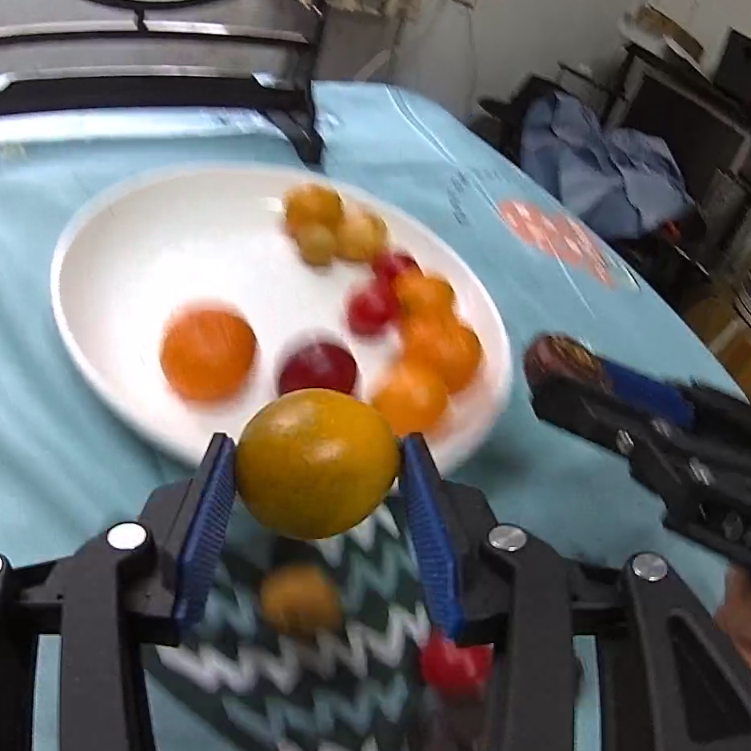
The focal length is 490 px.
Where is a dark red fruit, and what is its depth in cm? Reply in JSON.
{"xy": [317, 369], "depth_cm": 21.2}
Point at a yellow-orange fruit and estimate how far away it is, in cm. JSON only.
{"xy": [317, 464], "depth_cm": 10.8}
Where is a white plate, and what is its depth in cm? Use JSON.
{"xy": [124, 260], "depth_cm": 27.4}
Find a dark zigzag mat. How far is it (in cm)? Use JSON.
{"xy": [308, 684], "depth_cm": 14.5}
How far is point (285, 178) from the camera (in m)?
0.356
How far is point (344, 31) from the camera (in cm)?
101.1
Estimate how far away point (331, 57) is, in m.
1.048
